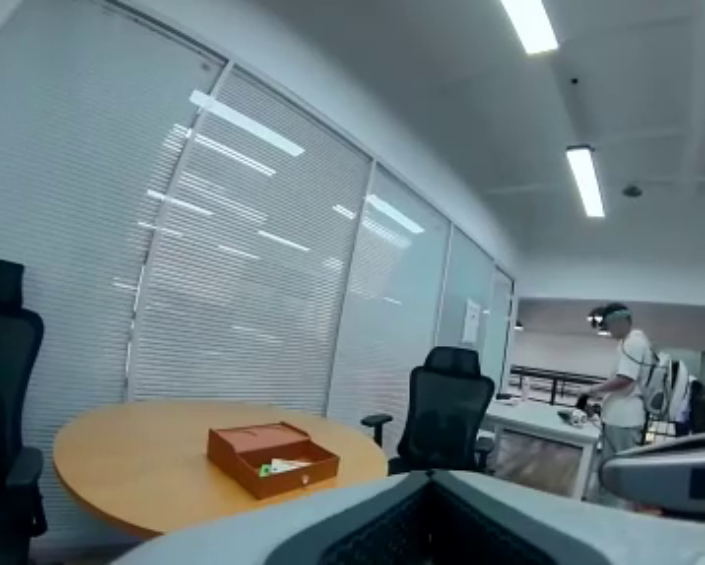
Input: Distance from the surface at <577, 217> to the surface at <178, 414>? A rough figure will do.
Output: 505 centimeters.
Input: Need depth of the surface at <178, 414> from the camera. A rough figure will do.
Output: 102 centimeters.
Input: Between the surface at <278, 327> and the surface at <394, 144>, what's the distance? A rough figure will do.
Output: 165 centimeters.
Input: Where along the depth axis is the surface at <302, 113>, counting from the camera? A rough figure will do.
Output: 176 centimeters.
